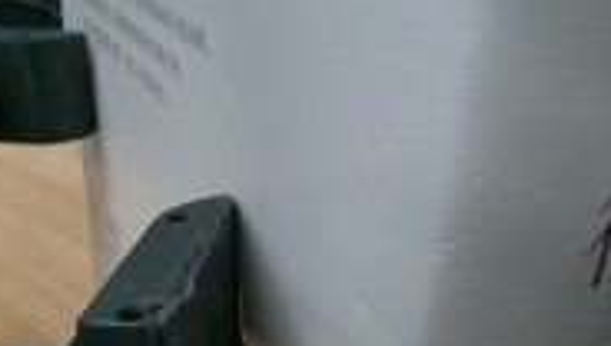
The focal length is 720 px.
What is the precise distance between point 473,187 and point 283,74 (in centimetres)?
2.9

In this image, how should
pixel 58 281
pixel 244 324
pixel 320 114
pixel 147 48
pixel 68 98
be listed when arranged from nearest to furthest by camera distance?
pixel 320 114 < pixel 244 324 < pixel 147 48 < pixel 68 98 < pixel 58 281

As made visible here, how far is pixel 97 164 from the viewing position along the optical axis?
0.574 feet

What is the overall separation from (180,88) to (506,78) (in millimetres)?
61

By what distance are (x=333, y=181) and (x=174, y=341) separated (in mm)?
23

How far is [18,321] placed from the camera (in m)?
0.321

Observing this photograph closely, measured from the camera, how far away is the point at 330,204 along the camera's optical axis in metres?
0.079

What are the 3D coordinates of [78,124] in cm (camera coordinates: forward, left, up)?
(15.8, 4.8, 1.0)

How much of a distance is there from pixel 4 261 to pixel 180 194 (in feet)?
0.931

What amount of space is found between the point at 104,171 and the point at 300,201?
99 mm

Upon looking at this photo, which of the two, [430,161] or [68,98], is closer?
[430,161]

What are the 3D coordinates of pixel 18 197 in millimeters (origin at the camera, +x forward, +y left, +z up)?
(423, 162, -15)

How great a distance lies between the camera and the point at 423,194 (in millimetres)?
66

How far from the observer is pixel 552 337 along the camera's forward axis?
0.234 feet

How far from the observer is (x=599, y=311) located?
7.2 centimetres

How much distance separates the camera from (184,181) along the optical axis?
0.377 ft

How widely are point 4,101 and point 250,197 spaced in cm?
8.1

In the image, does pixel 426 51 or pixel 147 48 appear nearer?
pixel 426 51

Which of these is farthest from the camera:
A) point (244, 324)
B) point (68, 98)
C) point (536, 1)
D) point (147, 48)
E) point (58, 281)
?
point (58, 281)

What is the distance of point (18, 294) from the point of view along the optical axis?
338 millimetres

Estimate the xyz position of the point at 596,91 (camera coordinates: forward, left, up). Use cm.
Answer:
(6.1, -2.5, 0.7)

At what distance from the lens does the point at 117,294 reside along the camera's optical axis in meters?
0.073
